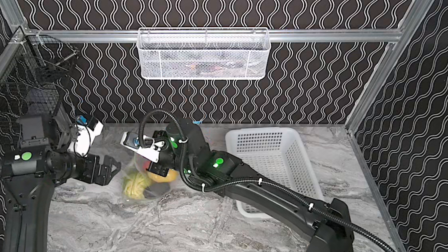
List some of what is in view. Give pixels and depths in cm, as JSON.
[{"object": "aluminium back horizontal bar", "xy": [30, 35], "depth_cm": 92.7}]
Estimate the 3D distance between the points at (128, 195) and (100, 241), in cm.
16.2
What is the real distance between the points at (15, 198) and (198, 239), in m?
0.584
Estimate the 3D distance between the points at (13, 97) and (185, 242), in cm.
69.6
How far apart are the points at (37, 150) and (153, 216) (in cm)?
53.0
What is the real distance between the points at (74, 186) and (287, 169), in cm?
76.0
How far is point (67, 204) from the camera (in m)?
1.004
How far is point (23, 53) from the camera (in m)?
0.911
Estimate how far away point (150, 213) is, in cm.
98.2
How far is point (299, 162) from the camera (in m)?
1.024
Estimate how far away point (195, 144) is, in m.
0.587
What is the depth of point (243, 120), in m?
1.256
